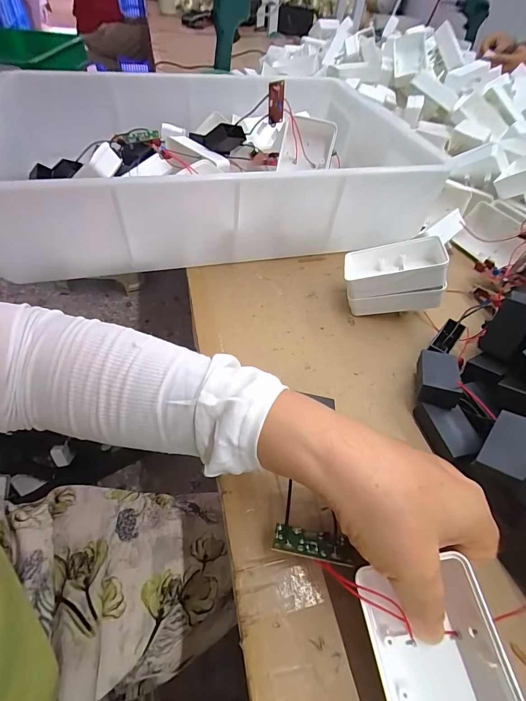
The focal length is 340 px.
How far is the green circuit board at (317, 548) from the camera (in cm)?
19.3
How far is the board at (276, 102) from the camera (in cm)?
35.7
